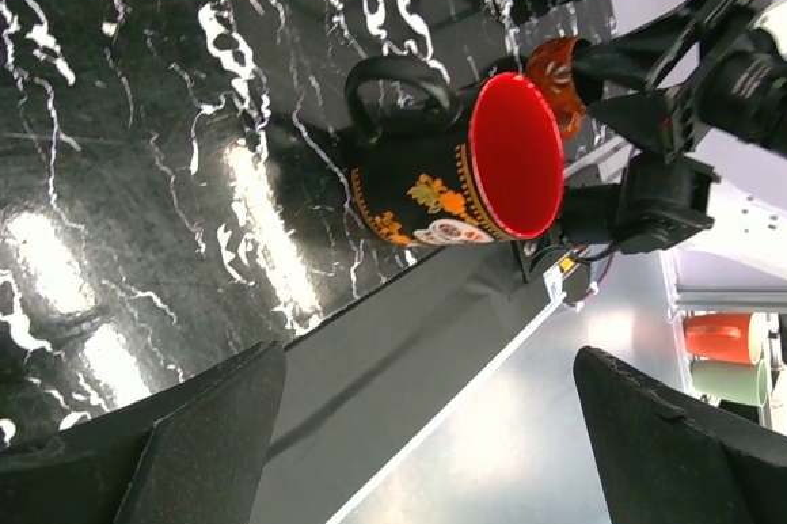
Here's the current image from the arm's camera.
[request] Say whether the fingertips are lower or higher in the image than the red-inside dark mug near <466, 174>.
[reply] The fingertips are lower in the image.
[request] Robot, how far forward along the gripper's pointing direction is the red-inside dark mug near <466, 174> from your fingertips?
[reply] 16.7 cm more.
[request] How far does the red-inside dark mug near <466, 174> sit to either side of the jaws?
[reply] Maybe 1.8 cm to the right.
